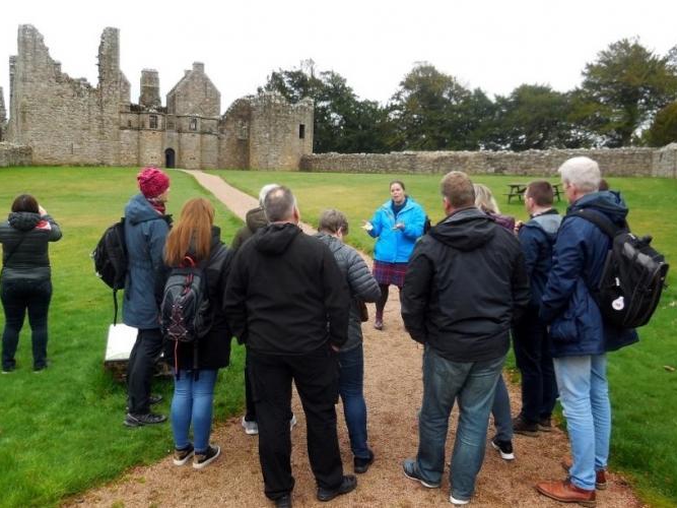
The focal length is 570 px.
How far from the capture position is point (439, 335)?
357 cm

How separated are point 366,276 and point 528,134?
56516 millimetres

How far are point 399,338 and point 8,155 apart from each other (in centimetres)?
3449

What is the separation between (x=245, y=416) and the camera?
4.94 m

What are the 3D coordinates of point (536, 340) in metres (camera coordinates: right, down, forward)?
(1.56, 0.68, 4.46)

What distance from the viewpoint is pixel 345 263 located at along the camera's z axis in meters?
3.81

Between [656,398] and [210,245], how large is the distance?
4385mm

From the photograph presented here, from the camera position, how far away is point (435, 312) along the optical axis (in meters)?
3.59

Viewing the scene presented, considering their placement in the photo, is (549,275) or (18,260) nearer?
(549,275)

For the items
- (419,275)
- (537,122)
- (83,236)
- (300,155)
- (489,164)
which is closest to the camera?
(419,275)

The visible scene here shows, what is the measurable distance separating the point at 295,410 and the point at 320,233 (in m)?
2.04

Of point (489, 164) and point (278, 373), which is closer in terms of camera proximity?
point (278, 373)

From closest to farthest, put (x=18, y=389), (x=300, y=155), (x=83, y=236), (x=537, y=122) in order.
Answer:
1. (x=18, y=389)
2. (x=83, y=236)
3. (x=300, y=155)
4. (x=537, y=122)

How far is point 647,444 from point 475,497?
164 cm

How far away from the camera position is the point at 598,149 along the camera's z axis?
28242mm

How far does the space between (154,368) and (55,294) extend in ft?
16.9

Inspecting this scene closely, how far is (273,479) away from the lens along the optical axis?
145 inches

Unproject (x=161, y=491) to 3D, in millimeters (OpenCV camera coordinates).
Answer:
(-1234, 1656, 3967)

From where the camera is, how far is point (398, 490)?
12.9 ft

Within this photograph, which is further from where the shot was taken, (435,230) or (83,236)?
(83,236)

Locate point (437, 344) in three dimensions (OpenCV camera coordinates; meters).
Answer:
(0.63, 0.58, 3.59)

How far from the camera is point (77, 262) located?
38.6ft

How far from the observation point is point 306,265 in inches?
137
